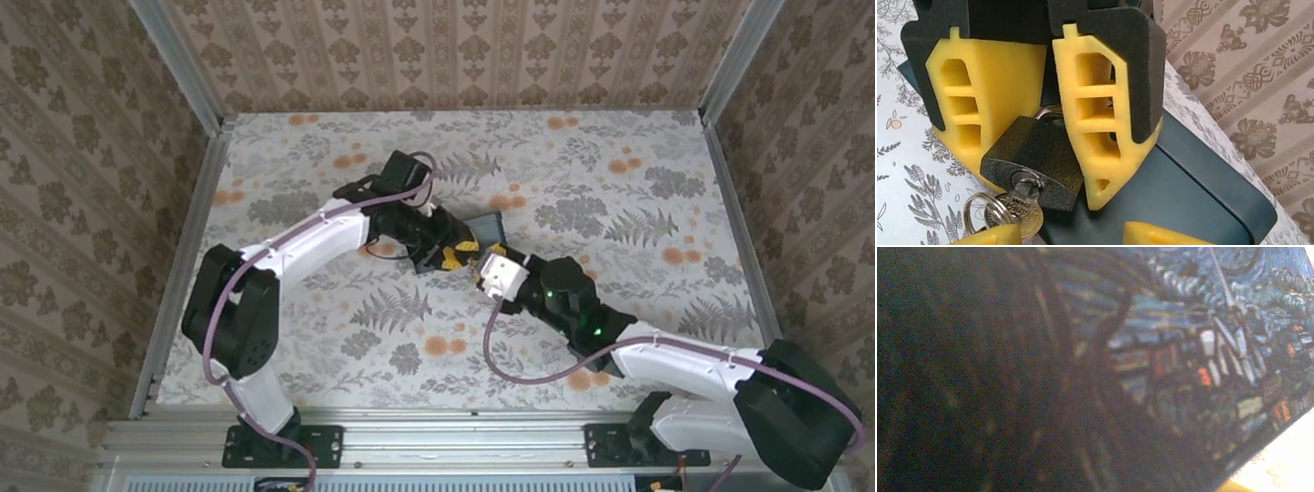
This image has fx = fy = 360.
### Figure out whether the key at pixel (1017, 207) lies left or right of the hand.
left

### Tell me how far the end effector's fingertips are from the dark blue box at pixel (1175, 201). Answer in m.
0.056

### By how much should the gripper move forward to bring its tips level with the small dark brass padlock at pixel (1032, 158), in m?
0.024

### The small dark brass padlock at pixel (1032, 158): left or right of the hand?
left

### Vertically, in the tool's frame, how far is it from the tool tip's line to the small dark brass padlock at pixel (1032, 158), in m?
up by 0.010

